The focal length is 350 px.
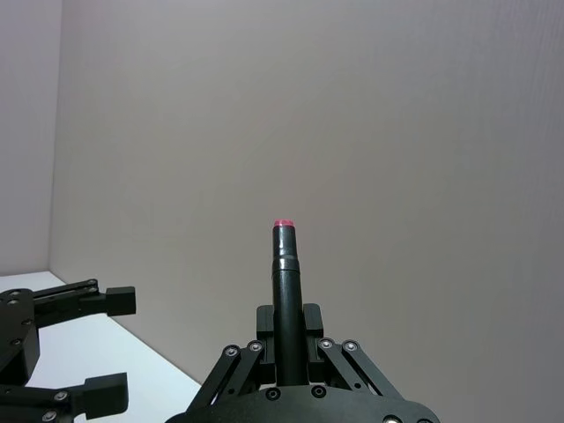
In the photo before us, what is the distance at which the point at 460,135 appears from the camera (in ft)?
0.821

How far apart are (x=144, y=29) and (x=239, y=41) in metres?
0.201

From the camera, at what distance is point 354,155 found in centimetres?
30.3

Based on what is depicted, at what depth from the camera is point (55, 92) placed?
66.0 cm

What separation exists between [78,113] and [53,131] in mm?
83

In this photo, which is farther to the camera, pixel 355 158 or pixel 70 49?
pixel 70 49

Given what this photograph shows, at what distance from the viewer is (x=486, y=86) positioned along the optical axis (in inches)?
9.38

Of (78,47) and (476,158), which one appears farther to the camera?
(78,47)

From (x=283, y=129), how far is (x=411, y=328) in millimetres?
217

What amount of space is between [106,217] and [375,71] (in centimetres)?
49.1

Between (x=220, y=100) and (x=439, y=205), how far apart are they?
0.884 feet

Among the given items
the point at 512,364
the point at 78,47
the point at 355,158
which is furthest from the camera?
the point at 78,47

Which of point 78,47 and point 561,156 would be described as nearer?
point 561,156

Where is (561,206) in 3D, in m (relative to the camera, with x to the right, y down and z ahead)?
(0.177, -0.003, 0.216)

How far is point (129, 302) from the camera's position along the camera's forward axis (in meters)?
0.240

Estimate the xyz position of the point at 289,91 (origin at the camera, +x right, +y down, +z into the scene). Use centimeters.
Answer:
(1.0, -12.0, 34.4)

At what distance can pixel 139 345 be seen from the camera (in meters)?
0.495

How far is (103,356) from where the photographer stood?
0.465 meters

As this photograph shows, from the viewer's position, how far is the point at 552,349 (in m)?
0.221

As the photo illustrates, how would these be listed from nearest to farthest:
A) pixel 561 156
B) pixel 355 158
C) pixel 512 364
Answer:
1. pixel 561 156
2. pixel 512 364
3. pixel 355 158

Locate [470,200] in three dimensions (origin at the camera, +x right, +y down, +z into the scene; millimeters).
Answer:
(137, -8, 248)

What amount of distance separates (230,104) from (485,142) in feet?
0.866

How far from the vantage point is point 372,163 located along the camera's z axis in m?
0.293
